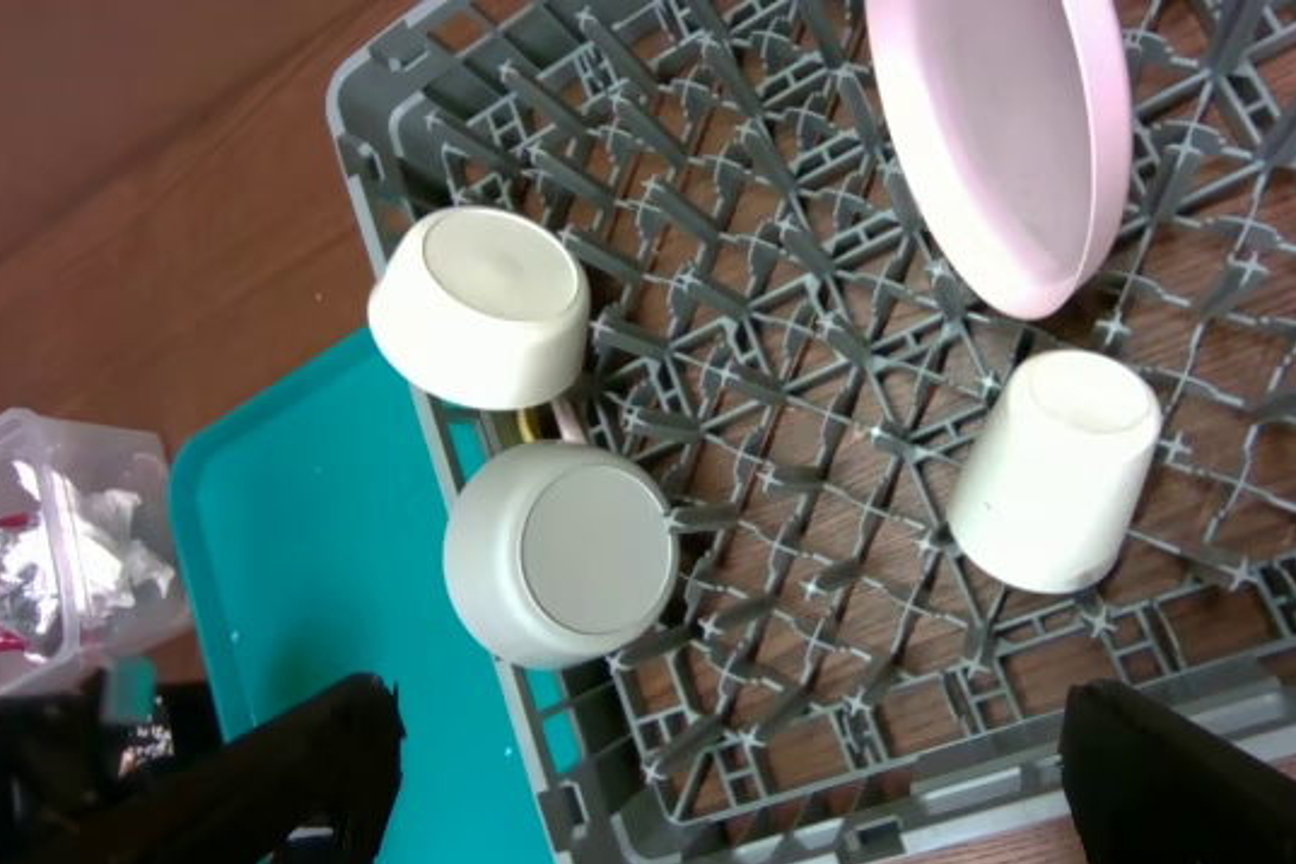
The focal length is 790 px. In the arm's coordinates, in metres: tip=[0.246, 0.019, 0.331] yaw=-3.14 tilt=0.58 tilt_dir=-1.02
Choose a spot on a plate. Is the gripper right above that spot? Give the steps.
Plate: at (1000, 131)
Spot straight below the gripper: (935, 540)
Error right in the image ≈ 0.033 m
Error up in the image ≈ 0.178 m
Image right, in the arm's axes = (cos(yaw), sin(yaw)) = (cos(-3.14), sin(-3.14)) = (-1.000, -0.002)
Image up, in the arm's axes = (-sin(yaw), cos(yaw)) = (0.002, -1.000)
Move = error right × image right + error up × image up = 0.033 × (-1.000, -0.002) + 0.178 × (0.002, -1.000) = (-0.033, -0.178) m
New position = tip + move = (0.246, 0.019) + (-0.033, -0.178) = (0.213, -0.159) m
Length of the move = √((-0.033)² + (-0.178)²) = 0.181 m
Lined up (within 0.02 m)? 0.181 ≥ 0.02, so no
